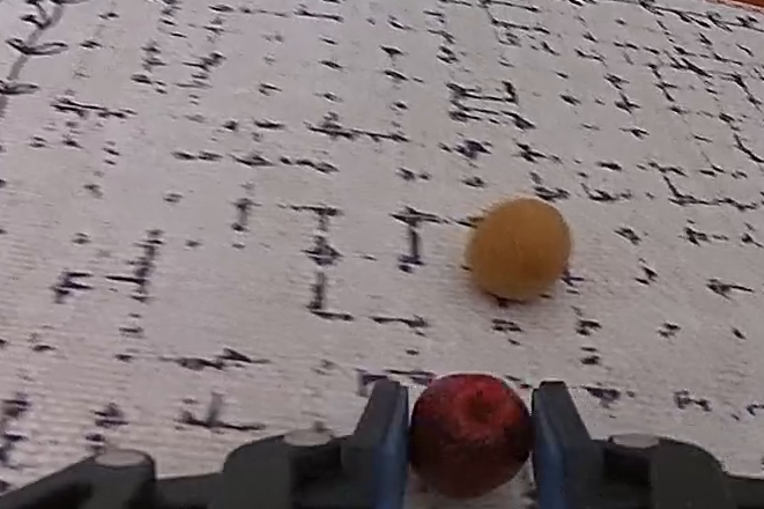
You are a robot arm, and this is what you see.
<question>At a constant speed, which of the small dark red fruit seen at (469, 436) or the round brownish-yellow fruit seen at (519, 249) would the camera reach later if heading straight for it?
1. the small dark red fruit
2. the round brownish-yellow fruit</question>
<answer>2</answer>
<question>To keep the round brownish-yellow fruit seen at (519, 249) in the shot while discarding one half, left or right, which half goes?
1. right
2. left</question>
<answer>2</answer>
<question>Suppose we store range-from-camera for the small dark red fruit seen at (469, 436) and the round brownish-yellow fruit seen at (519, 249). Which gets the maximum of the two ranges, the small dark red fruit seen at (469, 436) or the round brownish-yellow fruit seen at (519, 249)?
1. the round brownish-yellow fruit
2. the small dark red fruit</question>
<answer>1</answer>
